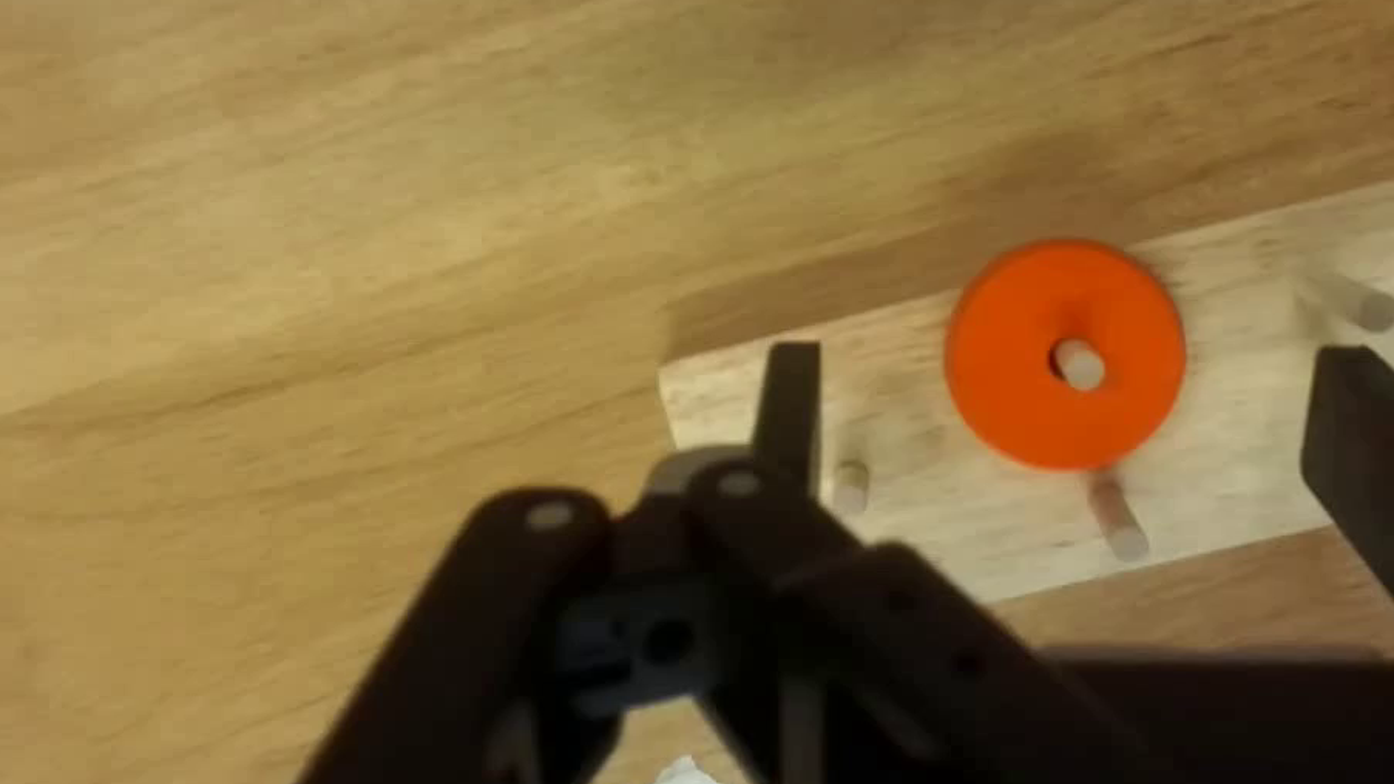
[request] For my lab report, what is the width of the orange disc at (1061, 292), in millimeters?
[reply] 38 millimeters
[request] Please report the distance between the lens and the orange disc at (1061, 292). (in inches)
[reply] 7.0 inches
